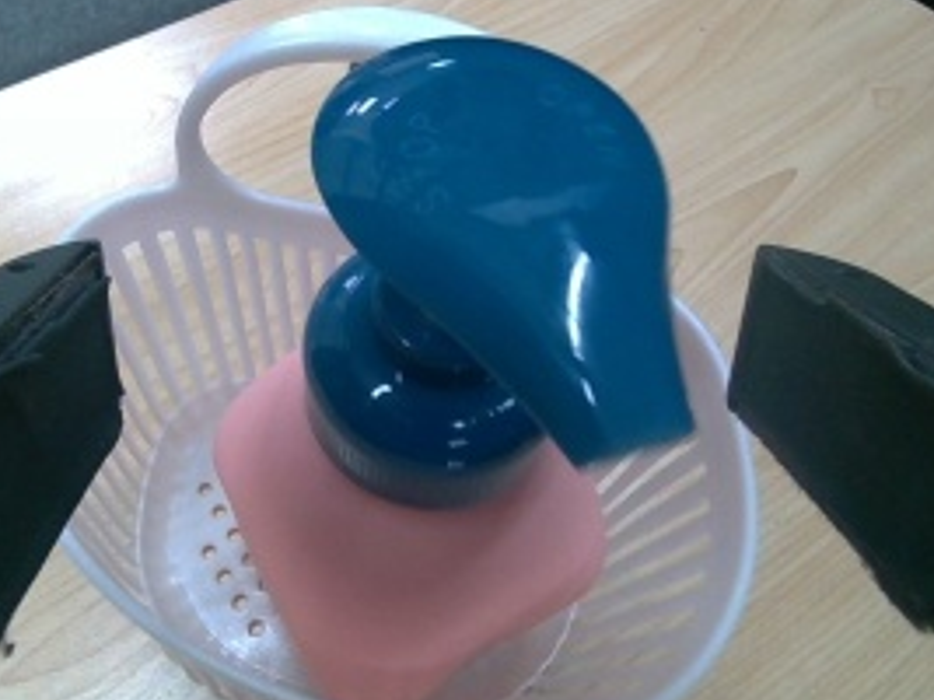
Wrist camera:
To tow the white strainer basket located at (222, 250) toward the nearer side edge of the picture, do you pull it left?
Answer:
yes
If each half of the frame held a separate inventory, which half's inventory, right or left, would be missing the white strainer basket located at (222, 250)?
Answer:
right
